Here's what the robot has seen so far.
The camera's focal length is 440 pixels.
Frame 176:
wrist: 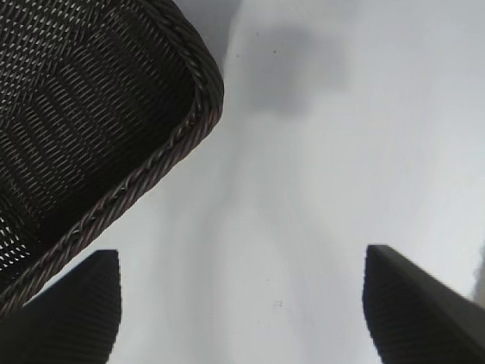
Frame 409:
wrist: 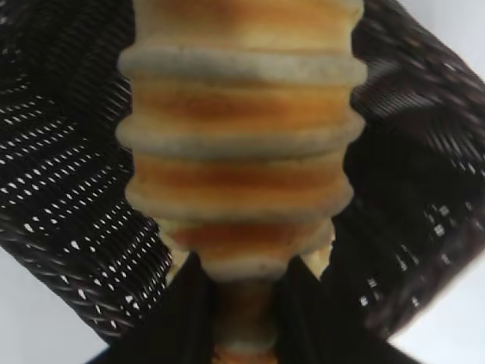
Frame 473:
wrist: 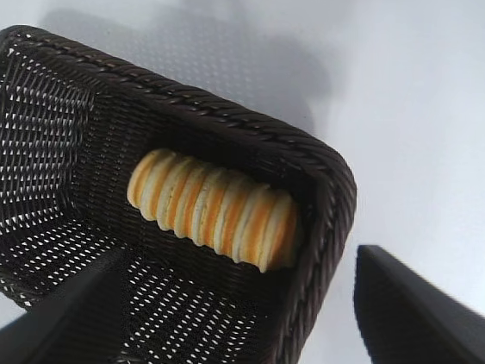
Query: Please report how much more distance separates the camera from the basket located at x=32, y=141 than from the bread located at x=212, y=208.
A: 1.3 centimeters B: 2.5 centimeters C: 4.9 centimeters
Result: C
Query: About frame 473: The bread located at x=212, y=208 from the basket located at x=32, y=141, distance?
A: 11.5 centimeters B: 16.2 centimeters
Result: B
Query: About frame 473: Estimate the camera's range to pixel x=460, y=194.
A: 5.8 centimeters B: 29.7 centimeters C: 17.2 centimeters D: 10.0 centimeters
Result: B
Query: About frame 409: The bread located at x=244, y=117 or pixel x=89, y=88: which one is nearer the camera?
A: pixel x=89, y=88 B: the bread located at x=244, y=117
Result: B
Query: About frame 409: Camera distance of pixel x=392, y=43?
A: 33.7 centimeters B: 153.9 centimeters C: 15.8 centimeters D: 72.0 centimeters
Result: C
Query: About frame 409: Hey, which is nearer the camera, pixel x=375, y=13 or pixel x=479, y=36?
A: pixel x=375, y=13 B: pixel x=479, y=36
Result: A
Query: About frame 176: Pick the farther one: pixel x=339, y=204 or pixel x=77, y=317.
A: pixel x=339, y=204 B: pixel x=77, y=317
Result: A
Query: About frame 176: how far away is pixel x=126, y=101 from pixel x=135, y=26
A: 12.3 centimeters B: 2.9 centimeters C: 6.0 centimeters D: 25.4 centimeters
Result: C
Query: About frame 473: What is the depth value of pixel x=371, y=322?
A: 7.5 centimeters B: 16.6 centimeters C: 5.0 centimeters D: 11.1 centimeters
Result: D
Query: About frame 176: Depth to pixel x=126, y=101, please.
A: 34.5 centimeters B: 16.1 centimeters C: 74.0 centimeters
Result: A
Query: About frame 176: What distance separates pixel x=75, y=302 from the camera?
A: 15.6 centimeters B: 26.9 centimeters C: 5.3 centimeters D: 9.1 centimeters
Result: D
